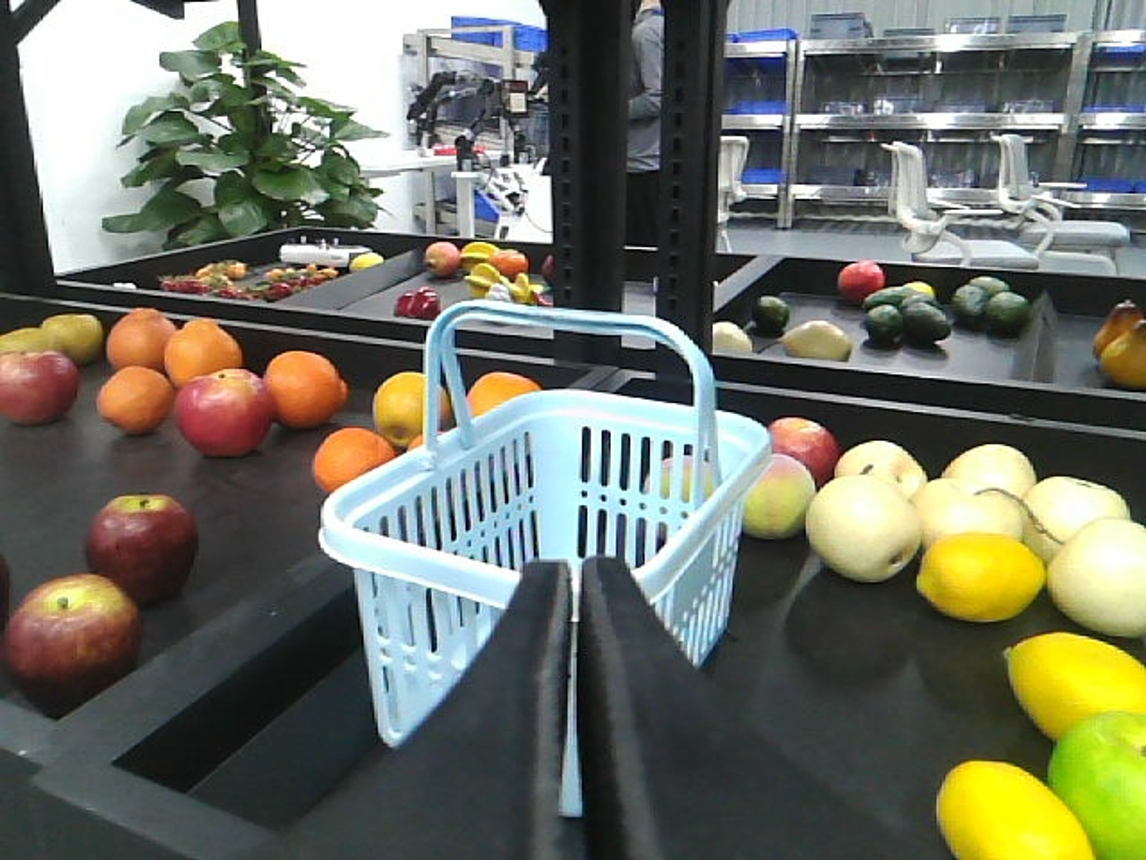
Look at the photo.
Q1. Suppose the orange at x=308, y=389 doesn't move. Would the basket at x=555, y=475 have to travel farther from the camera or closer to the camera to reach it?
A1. farther

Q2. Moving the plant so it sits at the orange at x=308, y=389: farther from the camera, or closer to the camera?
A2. closer

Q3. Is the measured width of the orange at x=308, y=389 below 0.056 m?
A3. no

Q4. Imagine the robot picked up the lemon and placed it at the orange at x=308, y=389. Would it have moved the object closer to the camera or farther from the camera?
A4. farther

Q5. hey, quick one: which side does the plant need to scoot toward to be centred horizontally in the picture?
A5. right

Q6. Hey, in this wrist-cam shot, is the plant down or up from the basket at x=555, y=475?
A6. up

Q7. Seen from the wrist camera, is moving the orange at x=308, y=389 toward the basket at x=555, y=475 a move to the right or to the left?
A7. right

